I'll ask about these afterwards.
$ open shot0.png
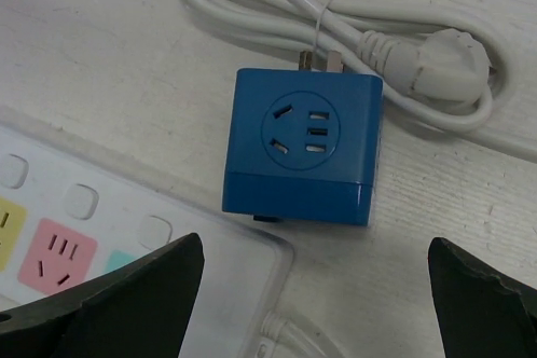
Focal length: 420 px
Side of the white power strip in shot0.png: left.
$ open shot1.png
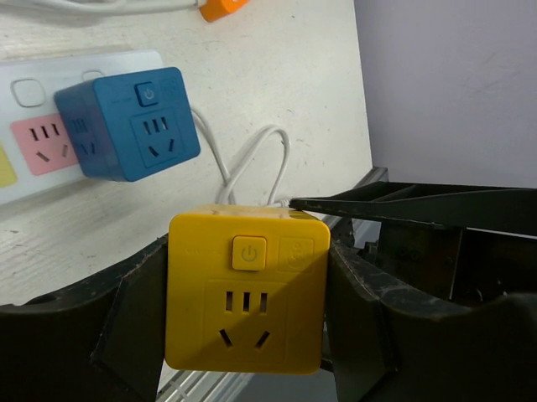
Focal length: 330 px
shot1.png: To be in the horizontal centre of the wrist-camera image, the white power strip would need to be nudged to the right.
